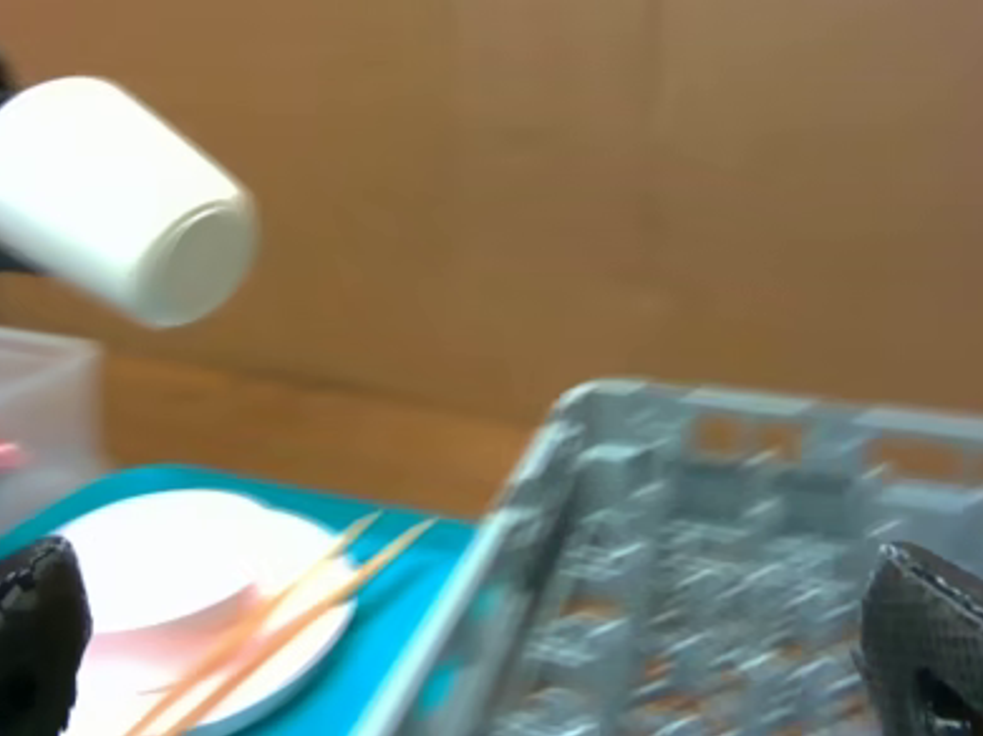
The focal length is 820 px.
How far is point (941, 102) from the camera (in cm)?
51.6
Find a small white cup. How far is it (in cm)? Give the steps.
Pixel: (102, 197)
Opposite edges: (68, 281), (157, 117)
Span in pixels = sqrt((157 - 68)^2 + (281 - 117)^2) = 187 px
Actual span ≈ 7.1 cm
Depth = focal length * actual span / span in pixels = 820 * 7.1 / 187 = 31.1 cm
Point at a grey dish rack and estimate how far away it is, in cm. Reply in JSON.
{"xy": [734, 497], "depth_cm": 48.4}
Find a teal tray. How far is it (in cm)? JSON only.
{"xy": [424, 573], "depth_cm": 47.7}
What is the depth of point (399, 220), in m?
0.70
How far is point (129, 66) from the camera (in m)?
0.79
